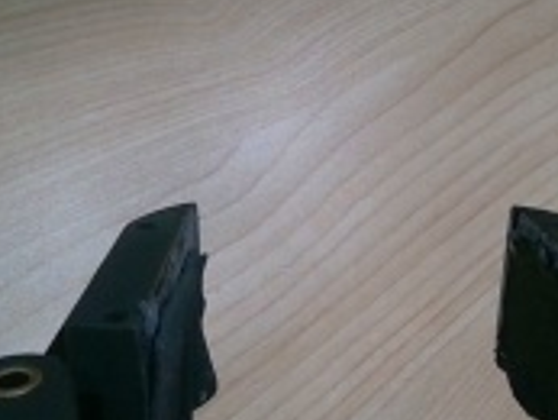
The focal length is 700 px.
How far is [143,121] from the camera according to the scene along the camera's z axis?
18.7cm

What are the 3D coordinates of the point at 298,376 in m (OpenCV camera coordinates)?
(0.005, 0.042, 0.176)

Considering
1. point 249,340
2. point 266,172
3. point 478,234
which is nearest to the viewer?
point 249,340

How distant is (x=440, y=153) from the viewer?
0.739 feet

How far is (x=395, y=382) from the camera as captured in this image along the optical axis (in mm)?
186

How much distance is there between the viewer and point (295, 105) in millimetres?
209

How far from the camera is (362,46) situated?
0.752 feet

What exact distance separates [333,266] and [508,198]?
2.88 inches

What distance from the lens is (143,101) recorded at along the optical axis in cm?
18.9

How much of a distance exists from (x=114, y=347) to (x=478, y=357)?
151 mm

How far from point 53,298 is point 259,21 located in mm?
106

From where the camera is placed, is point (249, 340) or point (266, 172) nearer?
point (249, 340)

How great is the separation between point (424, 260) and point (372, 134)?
0.042 meters

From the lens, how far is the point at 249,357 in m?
0.173

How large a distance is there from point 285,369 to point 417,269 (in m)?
0.053

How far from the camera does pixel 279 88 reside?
8.22 inches

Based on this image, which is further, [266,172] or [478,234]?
[478,234]

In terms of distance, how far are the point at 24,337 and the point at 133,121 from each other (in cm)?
6.3

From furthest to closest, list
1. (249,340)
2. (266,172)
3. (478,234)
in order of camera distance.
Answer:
(478,234) → (266,172) → (249,340)

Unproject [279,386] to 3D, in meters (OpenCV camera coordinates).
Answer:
(0.000, 0.044, 0.173)

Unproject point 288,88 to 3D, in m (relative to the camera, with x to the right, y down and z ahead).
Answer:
(0.003, -0.036, 0.210)

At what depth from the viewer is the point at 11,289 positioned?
0.156 meters

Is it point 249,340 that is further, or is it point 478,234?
point 478,234
